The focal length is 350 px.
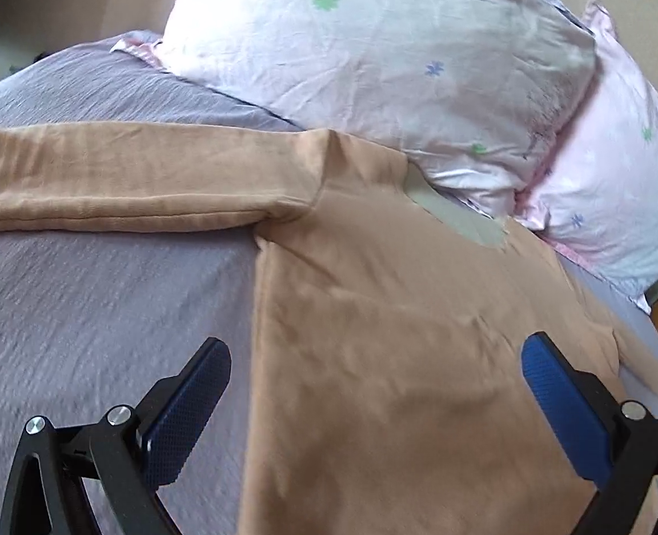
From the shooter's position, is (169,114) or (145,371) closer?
(145,371)

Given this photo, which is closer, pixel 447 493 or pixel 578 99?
pixel 447 493

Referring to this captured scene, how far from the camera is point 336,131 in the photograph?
13.71 inches

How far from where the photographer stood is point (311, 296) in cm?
21.6

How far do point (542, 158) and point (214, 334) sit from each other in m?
0.457

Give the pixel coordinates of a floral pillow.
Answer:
[367,32]

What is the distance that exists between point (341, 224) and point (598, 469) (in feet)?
0.795

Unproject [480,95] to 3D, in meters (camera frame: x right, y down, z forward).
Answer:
(0.163, -0.189, 0.333)

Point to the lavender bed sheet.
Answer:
[64,312]

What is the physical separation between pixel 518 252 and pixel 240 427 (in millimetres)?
370

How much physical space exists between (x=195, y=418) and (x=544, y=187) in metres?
0.513

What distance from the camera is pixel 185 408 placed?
3.30 inches

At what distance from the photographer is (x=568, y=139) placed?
1.323ft

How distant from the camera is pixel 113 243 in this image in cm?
18.5

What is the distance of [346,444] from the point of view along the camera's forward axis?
0.156 metres

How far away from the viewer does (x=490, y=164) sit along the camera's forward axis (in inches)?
15.07

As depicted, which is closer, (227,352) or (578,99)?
(227,352)

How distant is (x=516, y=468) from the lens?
0.177 metres

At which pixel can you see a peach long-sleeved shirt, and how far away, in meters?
[407,380], 0.201 meters

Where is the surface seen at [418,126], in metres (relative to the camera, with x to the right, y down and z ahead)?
(0.092, -0.148, 0.344)
